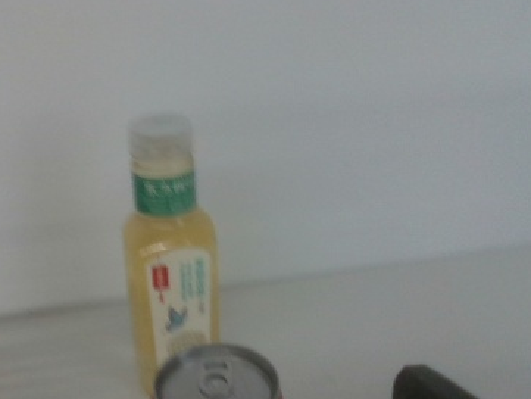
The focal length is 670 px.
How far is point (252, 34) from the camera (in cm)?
52.5
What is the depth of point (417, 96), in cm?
56.9
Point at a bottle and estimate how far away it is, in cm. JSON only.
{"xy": [169, 242], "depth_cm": 42.9}
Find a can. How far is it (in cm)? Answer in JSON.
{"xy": [219, 398], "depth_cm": 28.3}
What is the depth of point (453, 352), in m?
0.519
